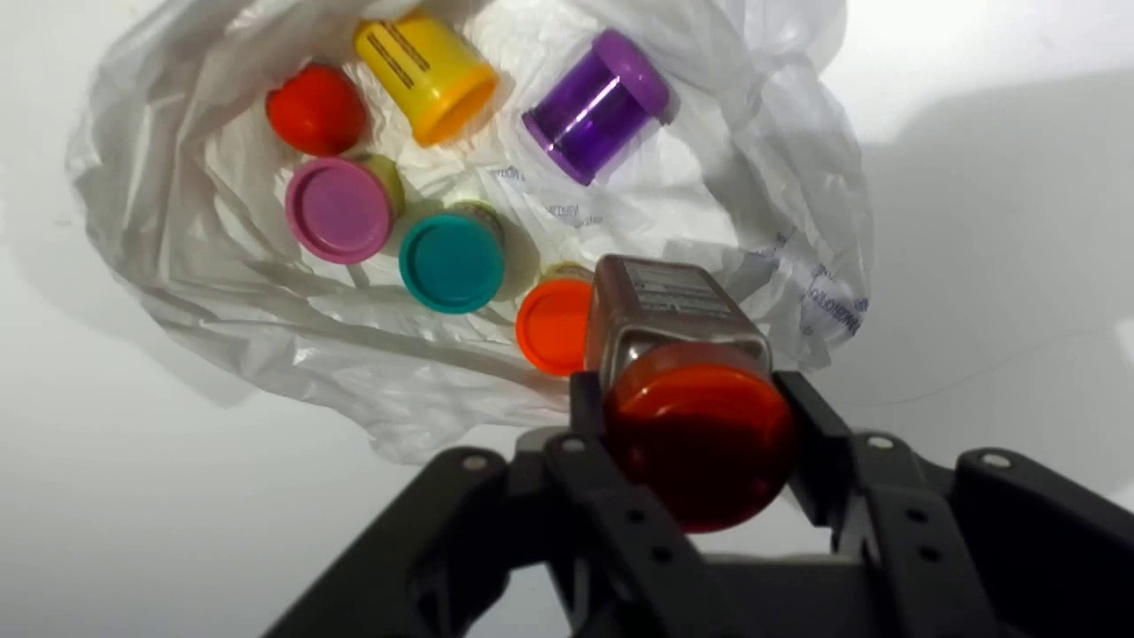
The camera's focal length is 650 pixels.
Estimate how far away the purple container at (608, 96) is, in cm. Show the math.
Real size ≈ 5.9 cm
Edge pixels: (549, 156), (646, 59)
Apparent size = √((646 - 549)² + (156 - 59)²) = 137 px
Depth = focal length · real size / apparent size = 650 · 5.9 / 137 = 28.0 cm
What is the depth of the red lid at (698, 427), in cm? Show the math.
Real size ≈ 4.3 cm
Edge pixels: (646, 355), (758, 511)
Apparent size = √((758 - 646)² + (511 - 355)²) = 192 px
Depth = focal length · real size / apparent size = 650 · 4.3 / 192 = 14.6 cm
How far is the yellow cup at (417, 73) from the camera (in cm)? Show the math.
Real size ≈ 4.1 cm
Edge pixels: (389, 92), (464, 42)
Apparent size = √((464 - 389)² + (92 - 42)²) = 90 px
Depth = focal length · real size / apparent size = 650 · 4.1 / 90 = 29.6 cm
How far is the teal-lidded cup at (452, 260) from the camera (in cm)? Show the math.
Real size ≈ 5.3 cm
Edge pixels: (452, 206), (452, 314)
Apparent size = 314 - 206 = 108 px
Depth = focal length · real size / apparent size = 650 · 5.3 / 108 = 31.9 cm
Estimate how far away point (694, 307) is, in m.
0.179
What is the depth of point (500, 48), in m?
0.320
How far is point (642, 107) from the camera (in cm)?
29.3
